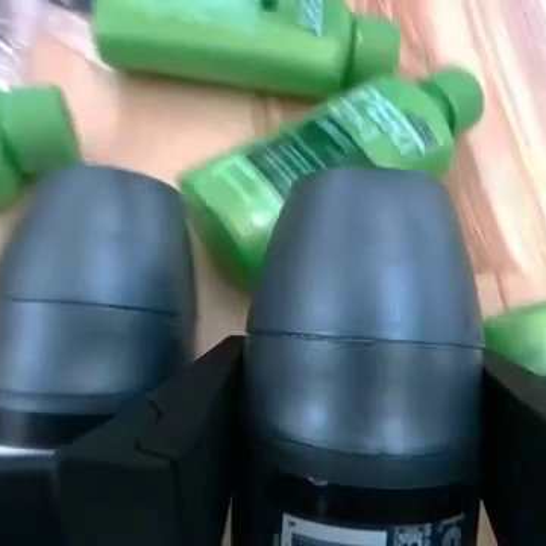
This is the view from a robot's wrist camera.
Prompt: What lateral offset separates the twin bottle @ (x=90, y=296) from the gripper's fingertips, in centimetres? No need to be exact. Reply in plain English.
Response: Measured left/right from the fingertips, the twin bottle @ (x=90, y=296) sits 5 cm to the left.

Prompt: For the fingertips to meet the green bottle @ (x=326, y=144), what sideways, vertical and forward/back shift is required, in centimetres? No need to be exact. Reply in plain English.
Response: Seen from the gripper's frame, the fingertips reach the green bottle @ (x=326, y=144) by moving 0 cm to the left, 4 cm up and 4 cm forward.

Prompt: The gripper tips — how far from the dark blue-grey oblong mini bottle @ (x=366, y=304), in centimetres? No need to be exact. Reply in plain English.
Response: Measured from the fingertips, the dark blue-grey oblong mini bottle @ (x=366, y=304) is 3 cm away.

